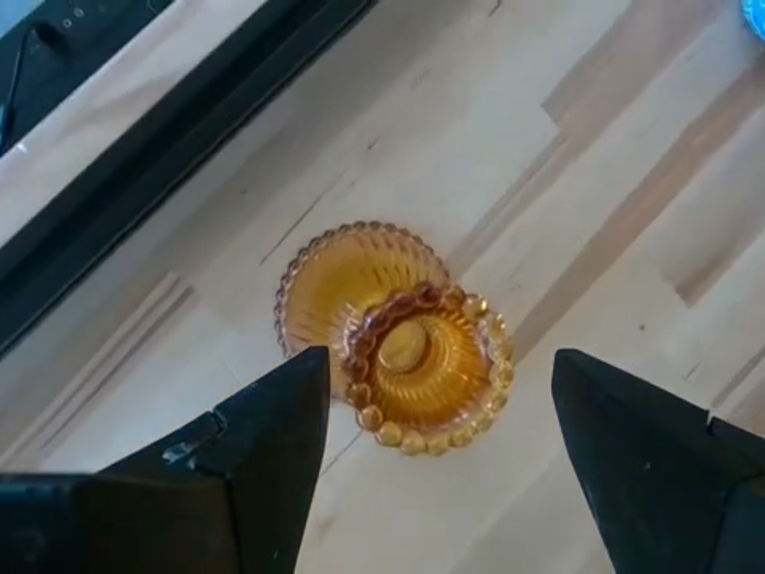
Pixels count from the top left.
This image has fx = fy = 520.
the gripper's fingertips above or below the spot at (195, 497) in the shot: above
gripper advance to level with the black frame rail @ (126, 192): 7 centimeters
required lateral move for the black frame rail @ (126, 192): left
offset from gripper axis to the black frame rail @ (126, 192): 10 centimeters left and 3 centimeters up
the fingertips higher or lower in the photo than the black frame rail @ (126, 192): lower
